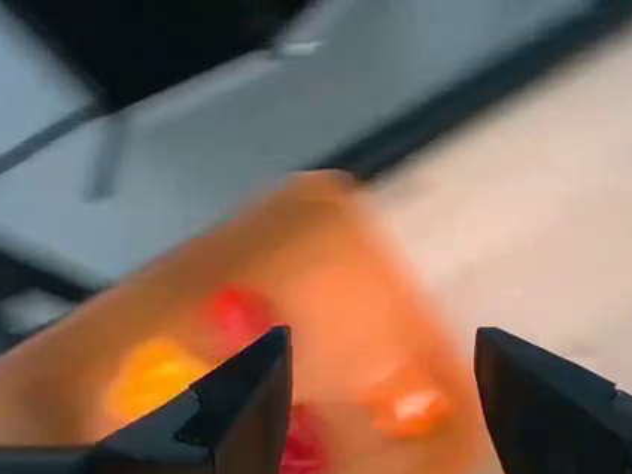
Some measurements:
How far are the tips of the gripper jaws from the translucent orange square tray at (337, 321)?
13.1 centimeters.
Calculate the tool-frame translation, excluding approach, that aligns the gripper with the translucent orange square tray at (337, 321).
Left: 1.1 centimeters, down: 4.9 centimeters.
